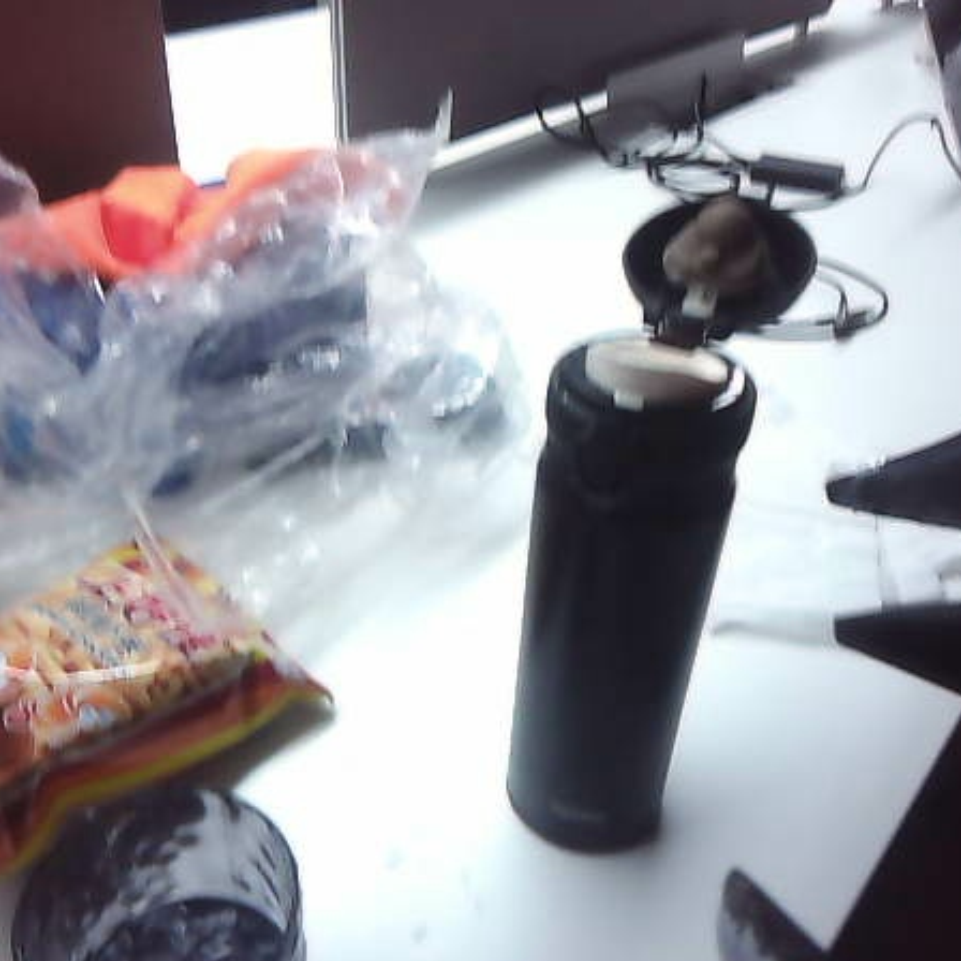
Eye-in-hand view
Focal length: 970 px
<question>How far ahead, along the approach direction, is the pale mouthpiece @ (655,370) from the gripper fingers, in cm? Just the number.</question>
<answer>20.6</answer>
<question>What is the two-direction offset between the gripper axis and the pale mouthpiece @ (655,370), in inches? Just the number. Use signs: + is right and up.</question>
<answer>[2.9, -0.8]</answer>
